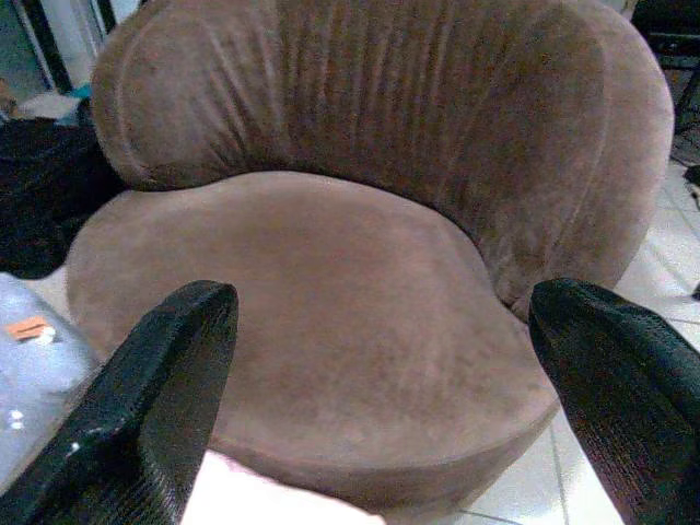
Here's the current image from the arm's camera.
Range to the spot at 594,69? I need it in centimeters.

It's about 53.8 cm away.

Range to the spot at 295,369? I need it in centimeters.

About 50.3 cm.

Is the camera more than 200 cm away from the spot at 346,135? Answer yes or no.

No.

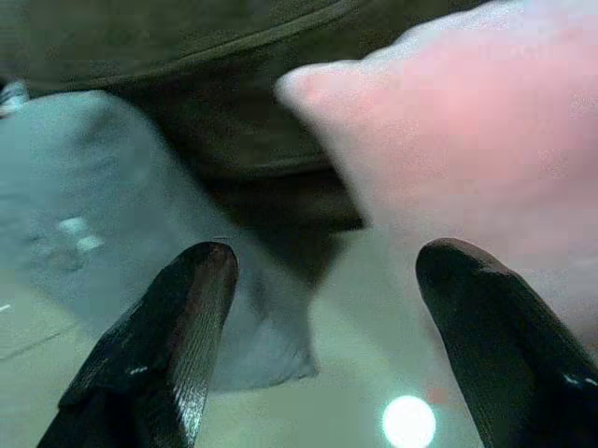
Range to the spot at 295,75? I need it in centimeters.

It's about 20.1 cm away.

Range to the spot at 205,271? I need it in centimeters.

About 8.0 cm.

Is the camera more than 10 cm away from the spot at 547,89? Answer yes or no.

Yes.

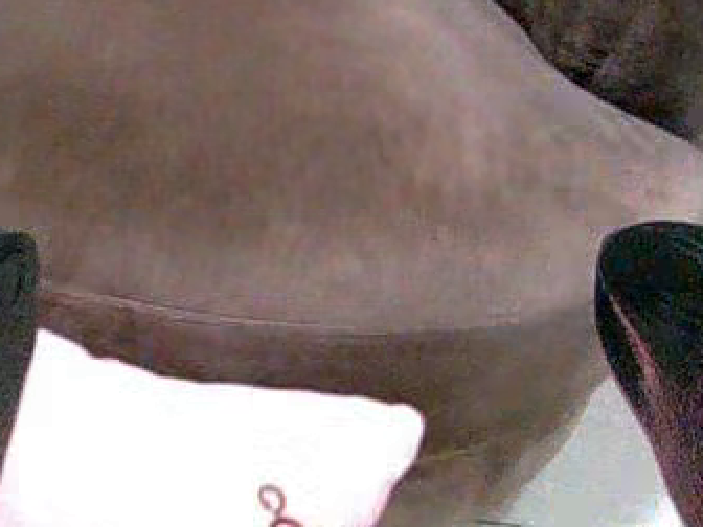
Range to the spot at 231,15? I need it in centimeters.

It's about 56.8 cm away.

Range to the spot at 287,442? I need it in centimeters.

About 41.9 cm.

Is the camera more than 24 cm away from the spot at 511,308? Answer yes or no.

Yes.

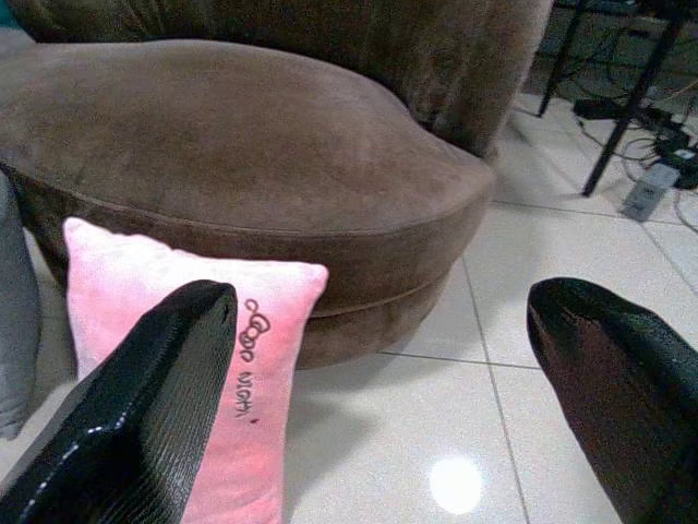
Range to the spot at 297,63? I need it in centimeters.

It's about 76.7 cm away.

Range to the spot at 185,129? I need it in centimeters.

About 52.2 cm.

Is the camera more than 28 cm away from the spot at 16,357? Answer yes or no.

Yes.

